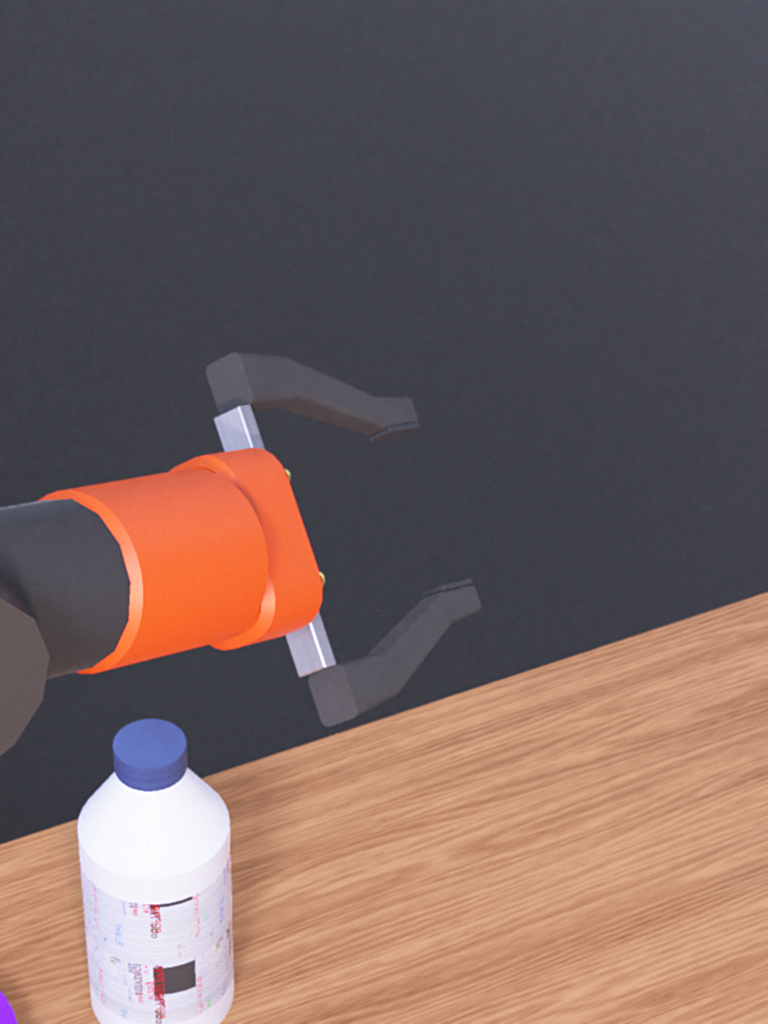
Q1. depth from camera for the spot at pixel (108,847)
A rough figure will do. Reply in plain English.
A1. 1035 millimetres.

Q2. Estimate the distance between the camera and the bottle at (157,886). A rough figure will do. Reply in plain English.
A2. 1034 millimetres.

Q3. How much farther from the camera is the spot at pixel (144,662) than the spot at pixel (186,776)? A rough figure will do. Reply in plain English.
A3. My estimate is 1229 millimetres.

